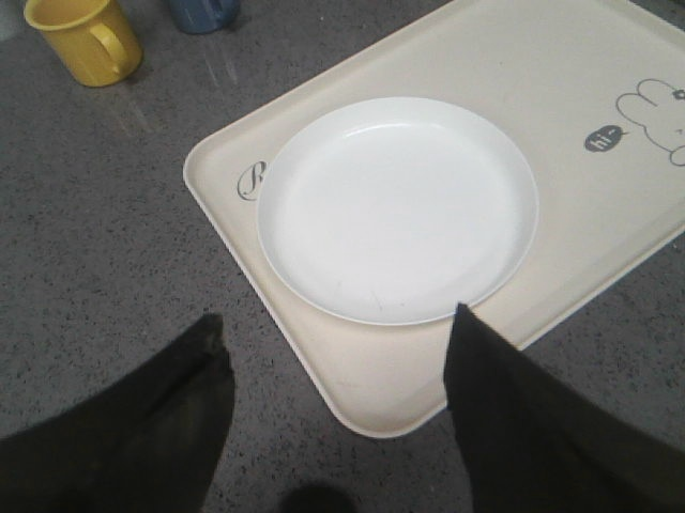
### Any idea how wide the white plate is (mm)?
181

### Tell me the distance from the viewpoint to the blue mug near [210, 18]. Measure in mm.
487

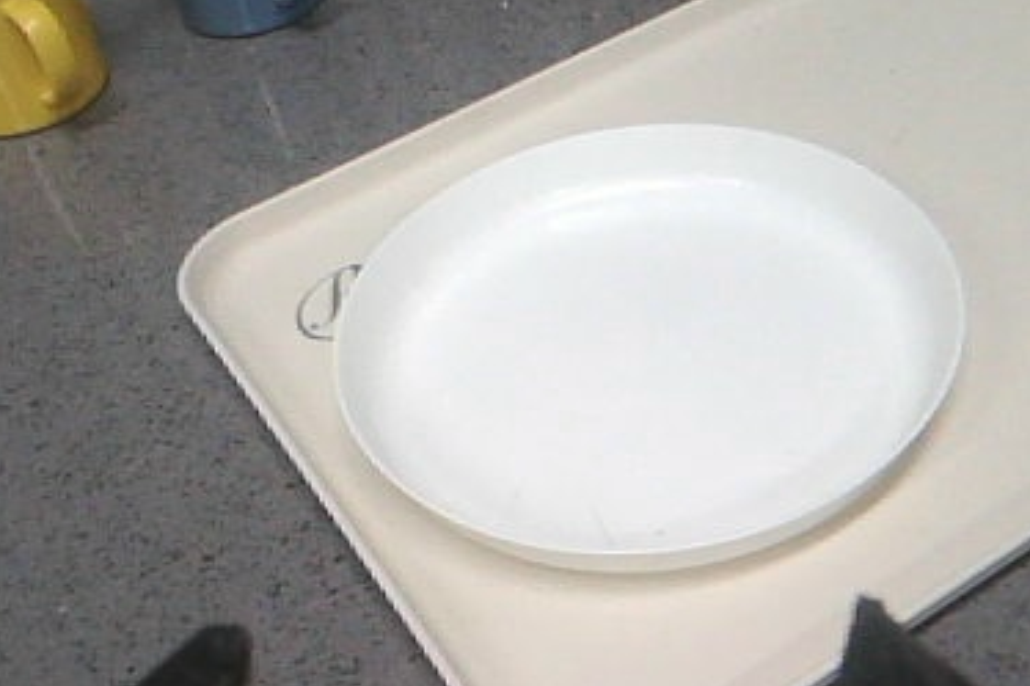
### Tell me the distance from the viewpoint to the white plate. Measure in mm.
408

